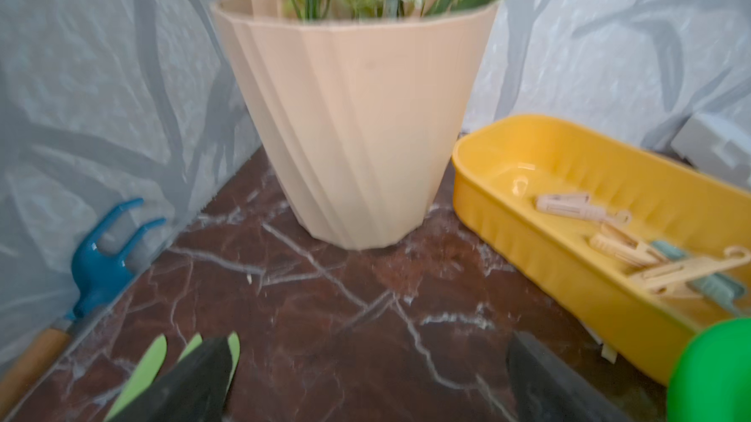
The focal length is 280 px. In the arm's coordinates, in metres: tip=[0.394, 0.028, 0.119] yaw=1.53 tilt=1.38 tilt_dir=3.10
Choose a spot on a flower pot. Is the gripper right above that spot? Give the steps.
Flower pot: pixel (356, 93)
Going straight down, the gripper lands: below the picture
Offset right in the picture ≈ -0.004 m
Offset up in the picture ≈ 0.105 m
Picture right, in the arm's axes = (cos(yaw), sin(yaw)) = (cos(1.53), sin(1.53)) = (0.041, 0.999)
Picture up, in the arm's axes = (-sin(yaw), cos(yaw)) = (-0.999, 0.041)
Move = offset right × picture right + offset up × picture up = -0.004 × (0.041, 0.999) + 0.105 × (-0.999, 0.041) = (-0.105, 0.000) m
New position = tip + move = (0.394, 0.028) + (-0.105, 0.000) = (0.289, 0.028) m
Distance to move = √((-0.105)² + 0.000²) = 0.105 m
Lined up (within 0.02 m)? 0.105 ≥ 0.02, so no
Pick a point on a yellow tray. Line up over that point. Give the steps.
Yellow tray: pixel (528, 156)
Going straight down, the gripper lands: below the picture
Offset right in the picture ≈ 0.192 m
Offset up in the picture ≈ 0.247 m
Picture right, in the arm's axes = (cos(yaw), sin(yaw)) = (cos(1.53), sin(1.53)) = (0.041, 0.999)
Picture up, in the arm's axes = (-sin(yaw), cos(yaw)) = (-0.999, 0.041)
Move = offset right × picture right + offset up × picture up = 0.192 × (0.041, 0.999) + 0.247 × (-0.999, 0.041) = (-0.239, 0.202) m
New position = tip + move = (0.394, 0.028) + (-0.239, 0.202) = (0.155, 0.230) m
Distance to move = √((-0.239)² + 0.202²) = 0.313 m
Lined up before the move (within 0.02 m)? 0.313 ≥ 0.02, so no
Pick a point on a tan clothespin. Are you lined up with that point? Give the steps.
Tan clothespin: pixel (570, 205)
Going straight down, the gripper lands: below the picture
Offset right in the picture ≈ 0.202 m
Offset up in the picture ≈ 0.170 m
Picture right, in the arm's axes = (cos(yaw), sin(yaw)) = (cos(1.53), sin(1.53)) = (0.041, 0.999)
Picture up, in the arm's axes = (-sin(yaw), cos(yaw)) = (-0.999, 0.041)
Move = offset right × picture right + offset up × picture up = 0.202 × (0.041, 0.999) + 0.170 × (-0.999, 0.041) = (-0.162, 0.209) m
New position = tip + move = (0.394, 0.028) + (-0.162, 0.209) = (0.232, 0.237) m
Distance to move = √((-0.162)² + 0.209²) = 0.264 m
Lined up (within 0.02 m)? 0.264 ≥ 0.02, so no
